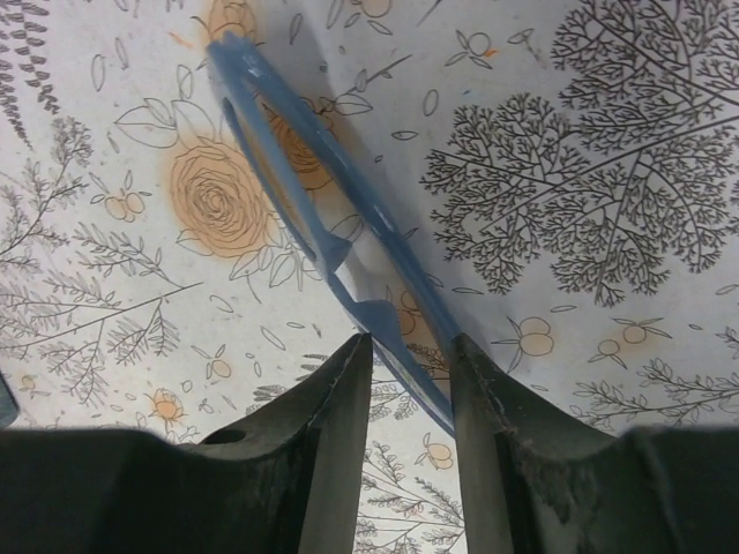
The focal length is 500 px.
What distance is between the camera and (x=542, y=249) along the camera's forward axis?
0.148 m

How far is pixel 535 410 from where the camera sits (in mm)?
84

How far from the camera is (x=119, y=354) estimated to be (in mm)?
241

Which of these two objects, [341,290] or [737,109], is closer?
[737,109]

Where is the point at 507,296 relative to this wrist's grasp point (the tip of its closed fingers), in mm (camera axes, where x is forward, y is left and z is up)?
(9, -32, 14)

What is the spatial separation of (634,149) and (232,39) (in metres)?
0.121

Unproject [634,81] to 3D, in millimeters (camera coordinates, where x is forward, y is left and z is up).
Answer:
(121, -67, 50)

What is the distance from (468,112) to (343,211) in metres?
0.052

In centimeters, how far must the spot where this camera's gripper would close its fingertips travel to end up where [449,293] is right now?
2.7

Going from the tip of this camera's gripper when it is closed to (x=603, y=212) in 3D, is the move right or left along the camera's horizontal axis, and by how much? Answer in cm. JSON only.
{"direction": "right", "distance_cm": 5.4}

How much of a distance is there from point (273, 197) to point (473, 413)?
111 mm

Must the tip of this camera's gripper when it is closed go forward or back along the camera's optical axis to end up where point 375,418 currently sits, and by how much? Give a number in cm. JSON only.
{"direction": "forward", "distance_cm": 5.3}

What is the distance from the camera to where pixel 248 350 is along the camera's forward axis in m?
0.210

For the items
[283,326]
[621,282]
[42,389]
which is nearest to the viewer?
[621,282]

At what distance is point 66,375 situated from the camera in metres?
0.264

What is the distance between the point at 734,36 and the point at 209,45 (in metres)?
0.144

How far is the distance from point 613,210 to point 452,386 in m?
0.067

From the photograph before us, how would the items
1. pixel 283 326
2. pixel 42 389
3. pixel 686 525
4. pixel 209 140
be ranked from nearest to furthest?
1. pixel 686 525
2. pixel 209 140
3. pixel 283 326
4. pixel 42 389

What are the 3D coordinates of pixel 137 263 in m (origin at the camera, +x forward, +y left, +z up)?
(0.211, 0.094, 0.005)

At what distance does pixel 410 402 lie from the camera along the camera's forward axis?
0.629 feet

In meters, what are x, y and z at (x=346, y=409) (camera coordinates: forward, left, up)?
(0.097, 0.004, -0.025)

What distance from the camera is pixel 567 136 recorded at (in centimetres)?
13.2

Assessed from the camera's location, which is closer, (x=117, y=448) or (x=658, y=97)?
(x=117, y=448)

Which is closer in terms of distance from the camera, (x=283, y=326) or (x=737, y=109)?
(x=737, y=109)

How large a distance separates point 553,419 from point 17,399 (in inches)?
12.26

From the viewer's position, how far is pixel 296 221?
6.86 inches

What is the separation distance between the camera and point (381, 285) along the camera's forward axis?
17.4 centimetres
